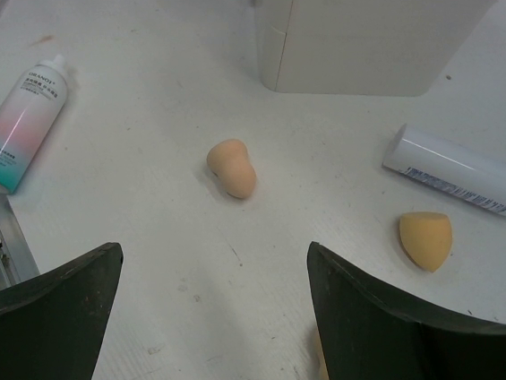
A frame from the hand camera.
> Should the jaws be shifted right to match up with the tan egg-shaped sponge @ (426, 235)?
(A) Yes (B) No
(A) Yes
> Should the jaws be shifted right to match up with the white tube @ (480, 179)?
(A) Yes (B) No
(A) Yes
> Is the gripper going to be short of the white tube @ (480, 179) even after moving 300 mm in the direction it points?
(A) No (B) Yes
(A) No
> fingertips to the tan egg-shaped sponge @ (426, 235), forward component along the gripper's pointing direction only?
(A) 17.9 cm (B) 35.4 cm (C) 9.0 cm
(C) 9.0 cm
